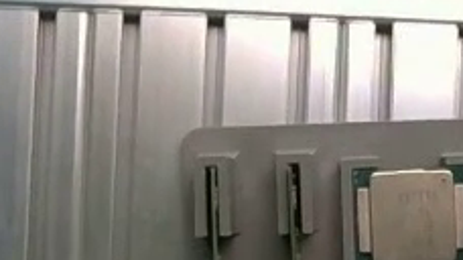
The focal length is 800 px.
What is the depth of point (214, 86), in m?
0.381
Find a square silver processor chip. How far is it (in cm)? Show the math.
Location: (411, 202)
Endpoints: (370, 220), (455, 217)
Apparent size = √((455 - 370)² + (220 - 217)²) = 85 px
Real size ≈ 3.8 cm
Depth = focal length · real size / apparent size = 800 · 3.8 / 85 = 35.8 cm
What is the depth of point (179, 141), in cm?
37.7
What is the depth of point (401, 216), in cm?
35.6
